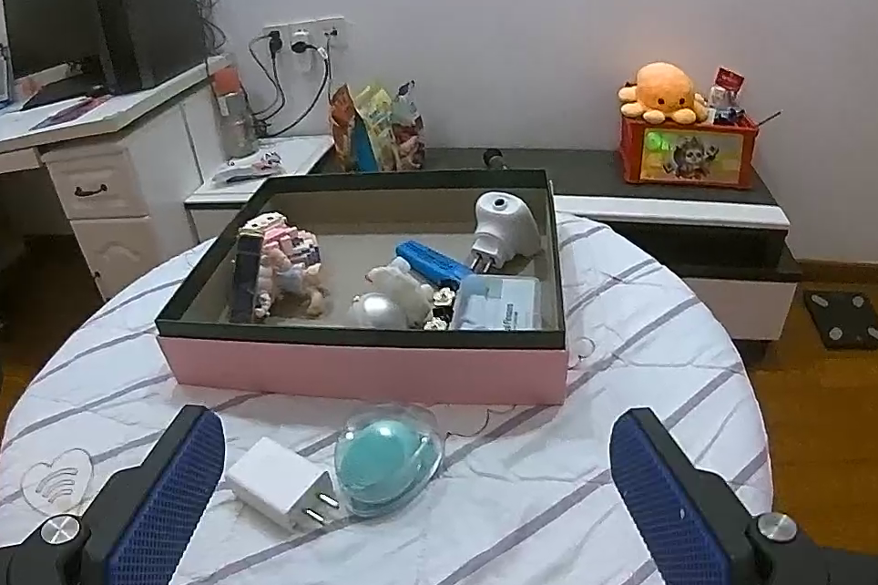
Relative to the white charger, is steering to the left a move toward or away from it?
toward
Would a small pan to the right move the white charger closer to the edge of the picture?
yes
